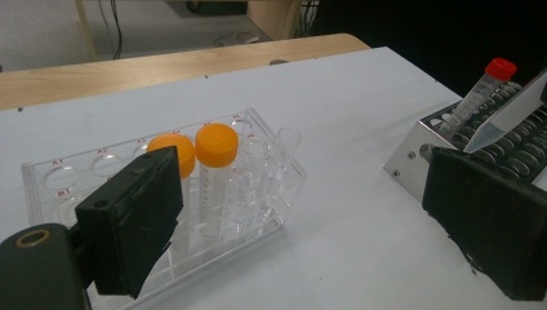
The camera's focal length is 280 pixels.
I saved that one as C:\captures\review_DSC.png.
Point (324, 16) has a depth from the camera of 142 centimetres.
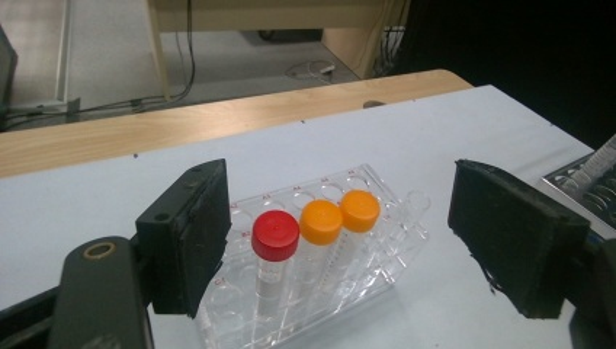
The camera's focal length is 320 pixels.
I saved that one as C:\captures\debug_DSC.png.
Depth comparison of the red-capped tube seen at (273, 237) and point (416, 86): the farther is point (416, 86).
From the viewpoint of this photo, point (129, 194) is 29 centimetres away.
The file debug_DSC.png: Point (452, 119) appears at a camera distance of 47 centimetres.
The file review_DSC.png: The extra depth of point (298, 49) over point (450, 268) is 28 centimetres.
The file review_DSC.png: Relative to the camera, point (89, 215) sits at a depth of 6 centimetres.
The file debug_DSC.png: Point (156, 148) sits 37 centimetres from the camera.
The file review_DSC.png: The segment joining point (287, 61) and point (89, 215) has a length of 47 centimetres.
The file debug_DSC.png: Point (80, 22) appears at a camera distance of 206 centimetres.
